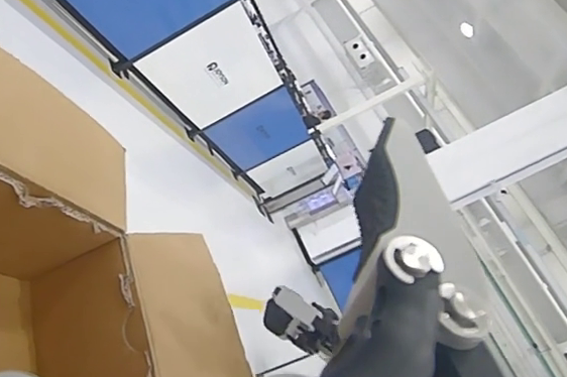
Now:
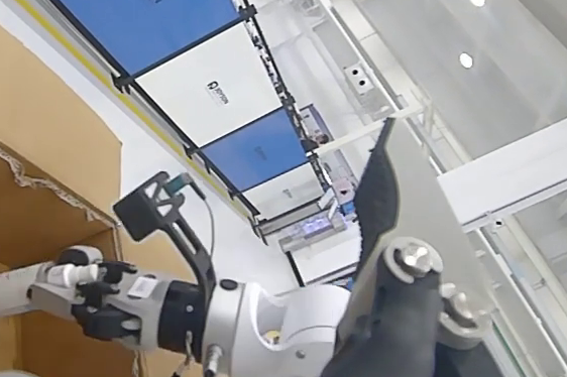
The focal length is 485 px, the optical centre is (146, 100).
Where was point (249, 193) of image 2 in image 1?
[253, 172]
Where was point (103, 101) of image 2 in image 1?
[102, 92]
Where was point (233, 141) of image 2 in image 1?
[235, 121]
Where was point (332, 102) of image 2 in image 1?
[333, 76]
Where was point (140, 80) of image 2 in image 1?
[139, 64]
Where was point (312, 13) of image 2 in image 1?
out of view
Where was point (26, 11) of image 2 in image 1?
[19, 0]
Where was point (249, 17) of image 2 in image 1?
out of view
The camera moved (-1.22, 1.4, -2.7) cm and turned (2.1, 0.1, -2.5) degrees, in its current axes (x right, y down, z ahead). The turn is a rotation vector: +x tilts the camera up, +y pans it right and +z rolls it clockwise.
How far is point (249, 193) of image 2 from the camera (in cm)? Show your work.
Match in image 1: (253, 172)
Lens distortion: small
With the camera's turn undone = (253, 172) rotated by (-2.1, -0.1, 2.5) degrees = (249, 195)
Shift in y = 195 - 193 = 2 px, too small to triangulate
Depth by eye ≈ 525.1 cm
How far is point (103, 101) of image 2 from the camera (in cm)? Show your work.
Match in image 1: (102, 92)
Lens distortion: small
With the camera's turn undone = (102, 92) rotated by (-2.1, -0.1, 2.5) degrees = (101, 108)
Shift in y = 108 - 101 = 7 px, too small to triangulate
Depth by eye ≈ 310.6 cm
